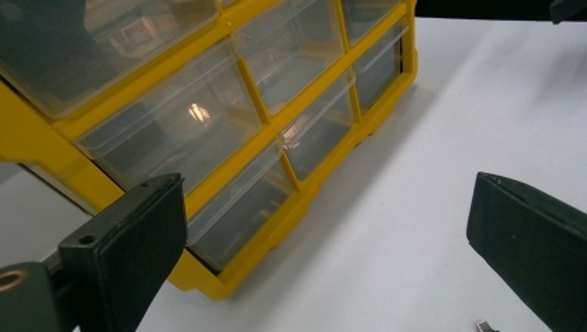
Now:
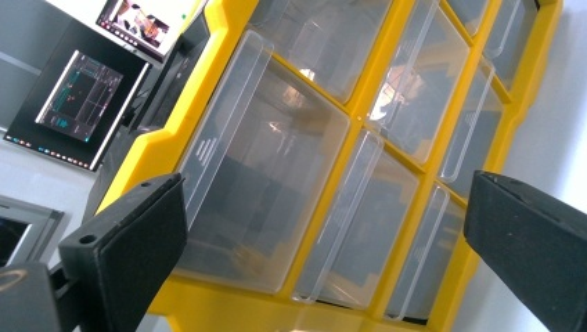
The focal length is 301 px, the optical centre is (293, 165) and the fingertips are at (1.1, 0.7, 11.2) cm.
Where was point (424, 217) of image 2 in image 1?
[252, 162]
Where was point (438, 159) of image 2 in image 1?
[286, 119]
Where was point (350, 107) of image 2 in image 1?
[225, 8]
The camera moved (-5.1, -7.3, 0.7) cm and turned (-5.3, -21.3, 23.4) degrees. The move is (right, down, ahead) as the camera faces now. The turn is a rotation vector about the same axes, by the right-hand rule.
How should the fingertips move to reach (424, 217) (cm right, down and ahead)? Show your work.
Same point in image 1: (252, 162)
Lens distortion: small
Without the rotation = (252, 162) rotated by (5.3, 21.3, -23.4) degrees = (359, 128)
Parallax in y = 128 − 217 = -89 px
Pixels from centre = 128 − 165 = -37 px
Depth = (focal length × move down − pixels from centre × move ahead) ÷ parallax = (301 × (-7.3) − (-37) × 0.7) ÷ (-89) = (-2197.3 − (-25.9)) ÷ (-89) = -2171.4 ÷ (-89) = 24.4 cm
Right of the camera = (x − centre x) × depth ÷ focal length = (424 − 293) × 24.4 ÷ 301 = 10.6 cm
Down from the camera = (y − centre y) × depth ÷ focal length = (217 − 165) × 24.4 ÷ 301 = 4.2 cm
From the fingertips = (right, down, depth) − fingertips = (10.6, 4.2, 24.4) − (1.1, 0.7, 11.2) = (9.5, 3.5, 13.2) cm
Would closing now pinch that exact spot? no
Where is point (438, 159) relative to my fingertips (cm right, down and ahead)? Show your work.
Same point in image 1: (286, 119)
Lens distortion: small
Without the rotation = (286, 119) rotated by (5.3, 21.3, -23.4) degrees = (374, 71)
Parallax in y = 71 − 159 = -88 px
Pixels from centre = 71 − 165 = -94 px
Depth = (focal length × move down − pixels from centre × move ahead) ÷ parallax = (301 × (-7.3) − (-94) × 0.7) ÷ (-88) = (-2197.3 − (-65.8)) ÷ (-88) = -2131.5 ÷ (-88) = 24.2 cm
Right of the camera = (x − centre x) × depth ÷ focal length = (438 − 293) × 24.2 ÷ 301 = 11.7 cm
Down from the camera = (y − centre y) × depth ÷ focal length = (159 − 165) × 24.2 ÷ 301 = -0.5 cm
From the fingertips = (right, down, depth) − fingertips = (11.7, -0.5, 24.2) − (1.1, 0.7, 11.2) = (10.6, -1.2, 13.0) cm
Would closing now pinch that exact spot? no
